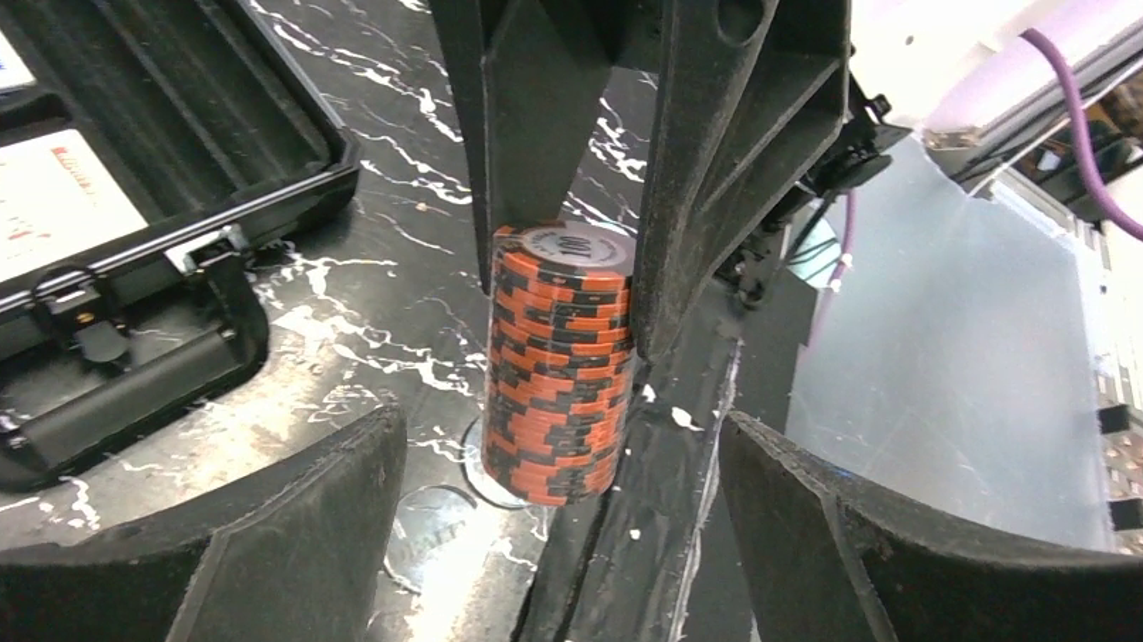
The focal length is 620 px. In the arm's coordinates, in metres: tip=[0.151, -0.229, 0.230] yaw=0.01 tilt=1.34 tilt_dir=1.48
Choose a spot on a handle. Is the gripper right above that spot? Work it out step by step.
Handle: pixel (34, 449)
Spot straight below the gripper: (559, 419)
Offset right in the image ≈ -0.162 m
Offset up in the image ≈ 0.023 m, after correcting for the viewing angle (in raw pixels, the point is below the landing spot)
Image right, in the arm's axes = (cos(yaw), sin(yaw)) = (cos(0.01), sin(0.01)) = (1.000, 0.010)
Image up, in the arm's axes = (-sin(yaw), cos(yaw)) = (-0.010, 1.000)
Move = offset right × image right + offset up × image up = -0.162 × (1.000, 0.010) + 0.023 × (-0.010, 1.000) = (-0.162, 0.021) m
New position = tip + move = (0.151, -0.229) + (-0.162, 0.021) = (-0.011, -0.208) m
Distance to move = √((-0.162)² + 0.021²) = 0.163 m
Lined up (within 0.02 m)? 0.163 ≥ 0.02, so no
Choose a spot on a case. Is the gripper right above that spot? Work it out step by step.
Case: pixel (168, 78)
Spot straight below the gripper: (559, 419)
Offset right in the image ≈ -0.166 m
Offset up in the image ≈ 0.240 m
Image right, in the arm's axes = (cos(yaw), sin(yaw)) = (cos(0.01), sin(0.01)) = (1.000, 0.010)
Image up, in the arm's axes = (-sin(yaw), cos(yaw)) = (-0.010, 1.000)
Move = offset right × image right + offset up × image up = -0.166 × (1.000, 0.010) + 0.240 × (-0.010, 1.000) = (-0.168, 0.238) m
New position = tip + move = (0.151, -0.229) + (-0.168, 0.238) = (-0.017, 0.009) m
Distance to move = √((-0.168)² + 0.238²) = 0.291 m
Lined up (within 0.02 m)? 0.291 ≥ 0.02, so no
